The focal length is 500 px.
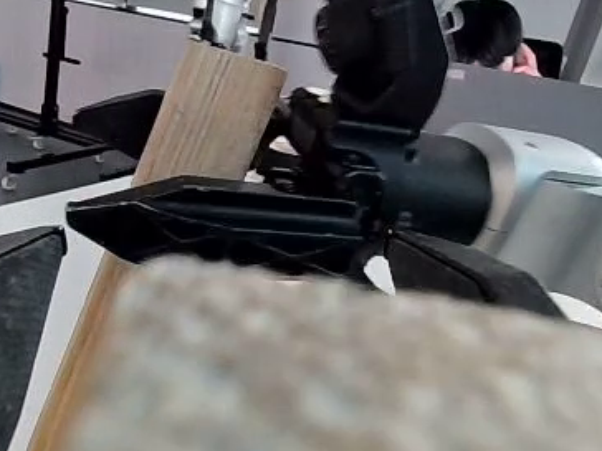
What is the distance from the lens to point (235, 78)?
0.531 feet

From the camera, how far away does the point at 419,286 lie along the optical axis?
0.089 metres

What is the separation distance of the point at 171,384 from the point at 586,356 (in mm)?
57

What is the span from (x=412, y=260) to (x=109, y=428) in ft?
0.182

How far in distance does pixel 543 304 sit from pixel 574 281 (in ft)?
0.471

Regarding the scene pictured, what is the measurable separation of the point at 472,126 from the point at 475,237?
0.051 meters

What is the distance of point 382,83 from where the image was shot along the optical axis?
0.168 meters

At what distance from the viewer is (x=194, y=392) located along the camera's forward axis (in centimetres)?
6.5

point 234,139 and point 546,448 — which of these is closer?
point 546,448

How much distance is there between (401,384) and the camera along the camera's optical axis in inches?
2.59

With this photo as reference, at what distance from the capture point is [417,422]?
0.196 ft

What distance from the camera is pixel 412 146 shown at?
0.187 metres

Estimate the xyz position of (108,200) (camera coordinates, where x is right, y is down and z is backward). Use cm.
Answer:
(-4.8, -0.6, -11.9)

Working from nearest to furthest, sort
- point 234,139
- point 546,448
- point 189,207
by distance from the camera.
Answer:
1. point 546,448
2. point 189,207
3. point 234,139

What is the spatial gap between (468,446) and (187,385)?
34 mm

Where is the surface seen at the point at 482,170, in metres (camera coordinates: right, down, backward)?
(0.069, -0.021, -0.202)

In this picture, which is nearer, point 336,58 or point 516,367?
point 516,367

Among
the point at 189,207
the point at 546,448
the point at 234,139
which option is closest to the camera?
the point at 546,448

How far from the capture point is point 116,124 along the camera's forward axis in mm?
179

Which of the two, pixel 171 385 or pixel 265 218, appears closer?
pixel 171 385

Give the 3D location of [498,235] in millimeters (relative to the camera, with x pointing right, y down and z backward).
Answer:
(75, 3, -204)

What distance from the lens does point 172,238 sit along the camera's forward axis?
0.122 m
